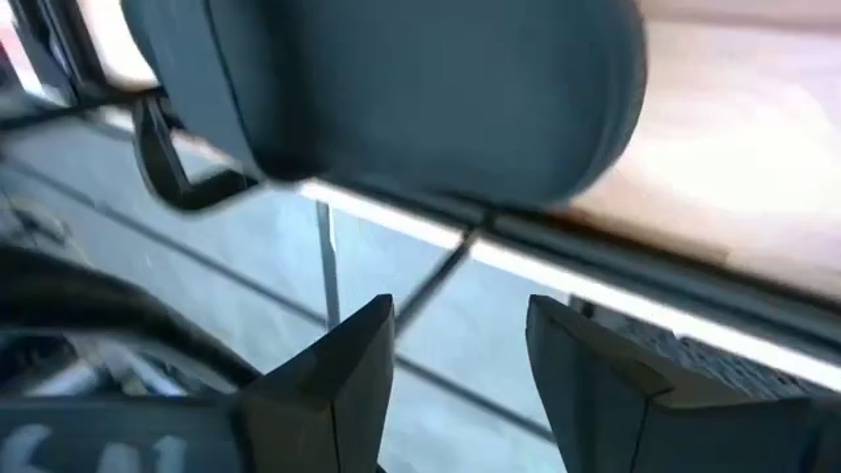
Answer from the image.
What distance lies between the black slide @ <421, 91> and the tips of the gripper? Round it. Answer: I estimate 3 in.
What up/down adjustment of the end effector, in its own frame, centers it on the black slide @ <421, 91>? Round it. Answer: Shift 2 in up.
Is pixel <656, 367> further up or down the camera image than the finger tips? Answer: In the camera image, pixel <656, 367> appears further down.
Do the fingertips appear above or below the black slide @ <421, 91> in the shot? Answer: In the shot, the fingertips are below the black slide @ <421, 91>.
